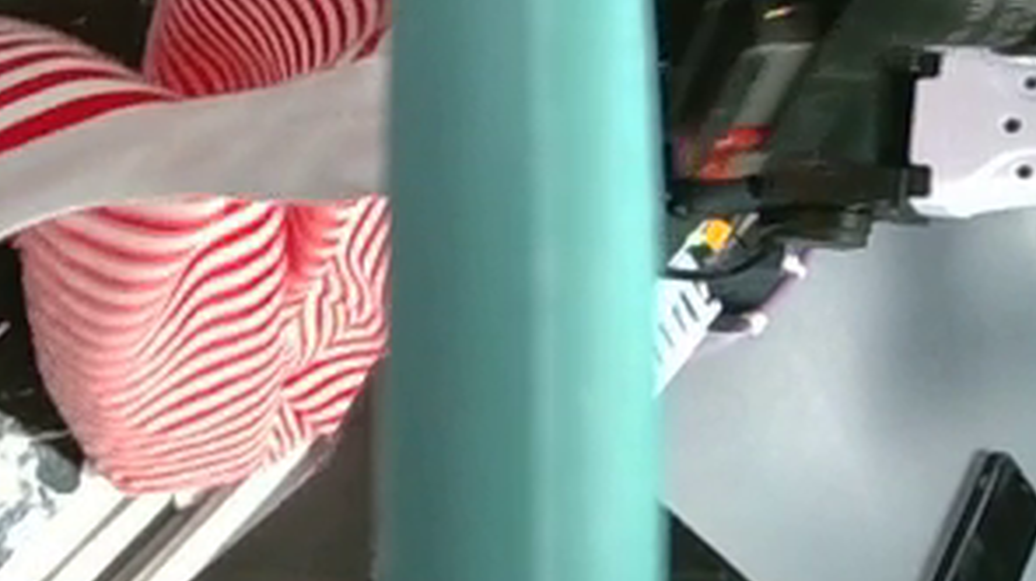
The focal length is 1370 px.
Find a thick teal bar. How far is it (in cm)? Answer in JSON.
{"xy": [523, 533], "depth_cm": 5.9}
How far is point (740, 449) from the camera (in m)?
0.701
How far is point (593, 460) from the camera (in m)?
0.060
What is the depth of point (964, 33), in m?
0.239
